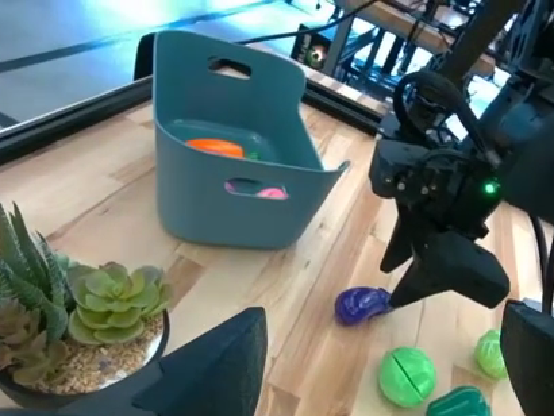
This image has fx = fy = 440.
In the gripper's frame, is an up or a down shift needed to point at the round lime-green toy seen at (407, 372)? Down.
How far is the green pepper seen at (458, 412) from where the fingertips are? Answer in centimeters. 29.6 centimeters.
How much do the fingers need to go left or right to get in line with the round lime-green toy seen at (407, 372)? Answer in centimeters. 4.5 centimeters to the right.
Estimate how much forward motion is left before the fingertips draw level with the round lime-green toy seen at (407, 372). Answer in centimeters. 21.5 centimeters.
